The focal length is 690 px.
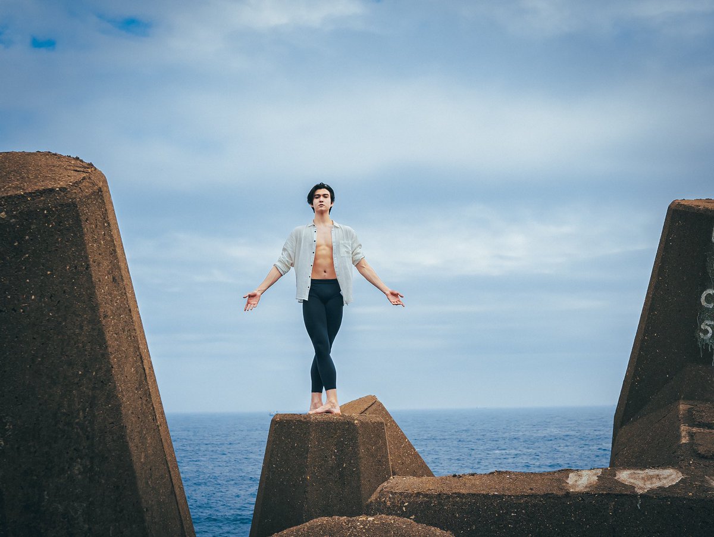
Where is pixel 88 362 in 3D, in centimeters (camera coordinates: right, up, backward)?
(-188, -66, -486)

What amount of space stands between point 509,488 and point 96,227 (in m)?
3.86

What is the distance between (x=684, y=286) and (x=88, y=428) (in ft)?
20.3

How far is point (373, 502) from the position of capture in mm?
5766

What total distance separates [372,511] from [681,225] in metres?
4.57

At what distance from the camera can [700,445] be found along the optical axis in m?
6.27

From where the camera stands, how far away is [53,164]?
207 inches

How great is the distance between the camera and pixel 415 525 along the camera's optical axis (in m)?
5.11

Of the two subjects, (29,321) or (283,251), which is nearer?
(29,321)

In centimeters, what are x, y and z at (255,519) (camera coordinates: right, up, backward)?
(-96, -238, -657)

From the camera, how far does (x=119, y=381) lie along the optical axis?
4945 millimetres

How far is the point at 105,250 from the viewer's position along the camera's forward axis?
202 inches

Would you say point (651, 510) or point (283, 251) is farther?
point (283, 251)

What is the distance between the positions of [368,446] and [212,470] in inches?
1519

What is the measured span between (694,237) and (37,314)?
647cm

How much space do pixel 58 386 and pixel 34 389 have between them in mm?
158

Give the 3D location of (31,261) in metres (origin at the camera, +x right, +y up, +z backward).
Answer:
(-2.25, 0.05, -4.80)

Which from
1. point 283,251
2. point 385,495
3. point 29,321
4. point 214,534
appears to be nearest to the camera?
point 29,321

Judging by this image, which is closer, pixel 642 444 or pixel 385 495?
pixel 385 495

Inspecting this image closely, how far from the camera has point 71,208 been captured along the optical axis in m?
4.89

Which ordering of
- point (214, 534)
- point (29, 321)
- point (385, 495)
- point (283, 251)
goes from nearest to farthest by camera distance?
point (29, 321)
point (385, 495)
point (283, 251)
point (214, 534)

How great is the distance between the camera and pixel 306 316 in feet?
23.0

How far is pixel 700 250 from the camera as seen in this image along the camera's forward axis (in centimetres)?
747
